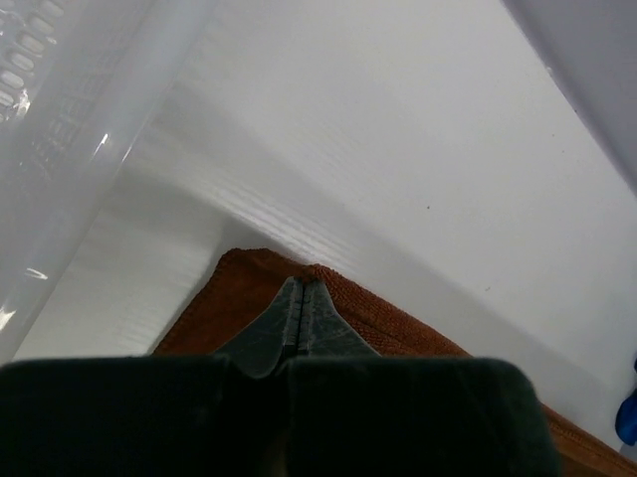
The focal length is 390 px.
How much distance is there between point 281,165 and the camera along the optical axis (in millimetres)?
245

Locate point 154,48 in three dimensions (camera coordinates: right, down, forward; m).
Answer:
(-0.085, -0.100, 0.198)

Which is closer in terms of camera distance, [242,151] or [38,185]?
[38,185]

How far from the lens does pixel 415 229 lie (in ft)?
1.01

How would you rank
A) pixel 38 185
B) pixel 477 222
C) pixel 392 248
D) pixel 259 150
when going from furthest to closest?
pixel 477 222
pixel 392 248
pixel 259 150
pixel 38 185

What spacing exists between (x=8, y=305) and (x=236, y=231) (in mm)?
122

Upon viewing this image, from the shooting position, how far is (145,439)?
0.03 m

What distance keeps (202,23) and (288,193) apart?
0.10m

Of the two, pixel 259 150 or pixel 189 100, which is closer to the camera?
pixel 189 100

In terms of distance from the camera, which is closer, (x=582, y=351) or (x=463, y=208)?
(x=463, y=208)

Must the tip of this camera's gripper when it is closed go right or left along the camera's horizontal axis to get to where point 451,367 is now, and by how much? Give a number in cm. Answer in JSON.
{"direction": "right", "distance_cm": 1.7}

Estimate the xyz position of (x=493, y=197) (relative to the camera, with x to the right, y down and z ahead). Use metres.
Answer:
(0.151, -0.041, 0.340)

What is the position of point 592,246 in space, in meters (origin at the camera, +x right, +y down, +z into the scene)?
(0.305, 0.003, 0.433)

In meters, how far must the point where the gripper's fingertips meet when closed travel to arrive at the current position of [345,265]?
0.14

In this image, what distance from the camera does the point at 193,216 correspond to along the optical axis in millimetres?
227

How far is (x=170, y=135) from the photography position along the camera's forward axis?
8.34 inches

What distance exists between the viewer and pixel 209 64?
0.21 meters

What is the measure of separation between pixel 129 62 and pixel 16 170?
0.246 feet

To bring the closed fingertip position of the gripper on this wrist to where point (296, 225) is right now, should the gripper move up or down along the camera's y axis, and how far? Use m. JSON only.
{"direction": "up", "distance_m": 0.029}

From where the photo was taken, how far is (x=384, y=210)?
0.29 meters

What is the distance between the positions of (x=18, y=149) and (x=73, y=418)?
0.20 m

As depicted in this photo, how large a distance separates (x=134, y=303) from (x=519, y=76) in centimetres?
34.0

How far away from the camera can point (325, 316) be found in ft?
0.34

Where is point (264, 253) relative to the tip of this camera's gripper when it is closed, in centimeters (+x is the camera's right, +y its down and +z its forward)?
(-3.1, -1.0, 10.1)

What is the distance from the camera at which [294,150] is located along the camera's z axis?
9.71 inches

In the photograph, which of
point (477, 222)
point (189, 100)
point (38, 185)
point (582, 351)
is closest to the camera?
point (38, 185)

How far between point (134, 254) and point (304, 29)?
0.543 ft
